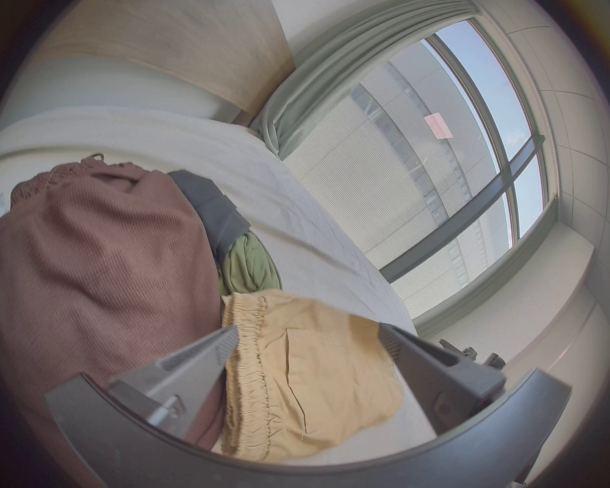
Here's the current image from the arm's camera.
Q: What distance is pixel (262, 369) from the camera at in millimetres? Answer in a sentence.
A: Relative to the camera, pixel (262, 369) sits at a depth of 124 mm.
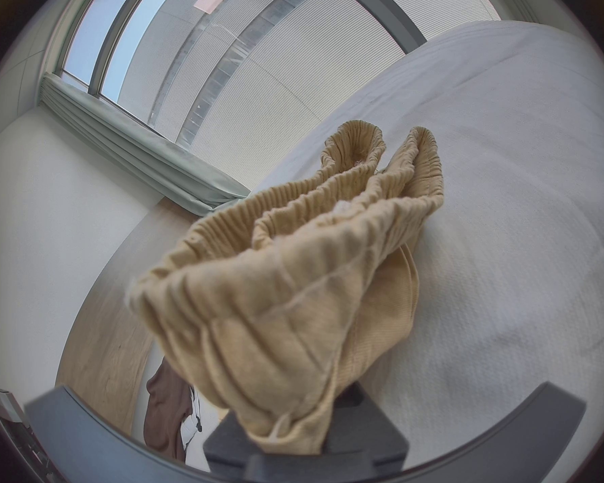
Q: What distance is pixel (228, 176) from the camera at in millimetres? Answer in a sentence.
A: Relative to the camera, pixel (228, 176) sits at a depth of 1057 mm.
